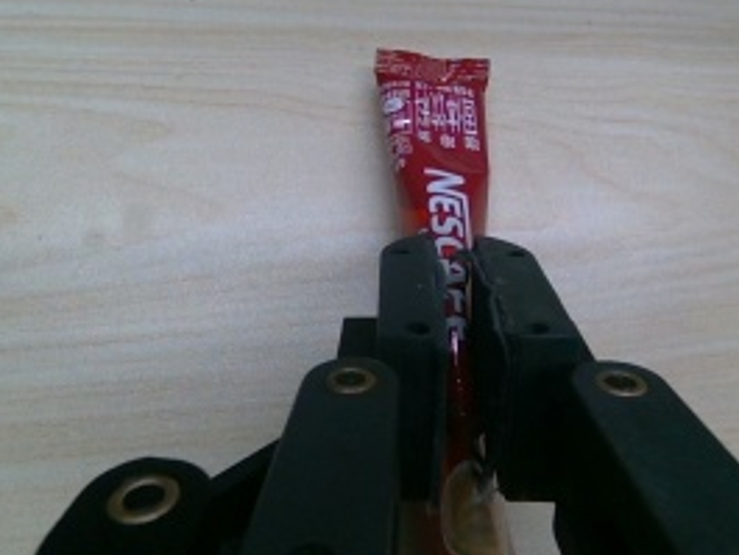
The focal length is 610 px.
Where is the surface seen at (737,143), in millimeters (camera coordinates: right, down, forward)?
(94, -34, 147)

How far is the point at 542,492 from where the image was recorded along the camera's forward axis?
80 millimetres

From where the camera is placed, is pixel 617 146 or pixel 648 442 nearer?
pixel 648 442

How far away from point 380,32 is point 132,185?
0.074 meters

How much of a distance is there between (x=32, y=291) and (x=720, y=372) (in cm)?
13.8

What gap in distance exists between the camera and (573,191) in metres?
0.138

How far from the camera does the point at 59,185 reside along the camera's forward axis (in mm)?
130

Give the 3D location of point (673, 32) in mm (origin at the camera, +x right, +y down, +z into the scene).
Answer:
(86, -69, 163)

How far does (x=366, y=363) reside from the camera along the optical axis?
7.4 centimetres

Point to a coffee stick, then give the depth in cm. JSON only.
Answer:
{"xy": [439, 191], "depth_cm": 11.0}

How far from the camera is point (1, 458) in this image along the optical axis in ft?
0.348

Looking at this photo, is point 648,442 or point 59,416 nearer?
point 648,442

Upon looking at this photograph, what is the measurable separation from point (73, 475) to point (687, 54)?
176 mm

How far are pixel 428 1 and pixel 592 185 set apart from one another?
0.069m

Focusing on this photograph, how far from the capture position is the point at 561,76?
0.153 m

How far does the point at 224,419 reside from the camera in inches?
4.37

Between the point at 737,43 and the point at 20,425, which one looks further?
the point at 737,43

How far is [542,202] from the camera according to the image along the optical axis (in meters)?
0.136
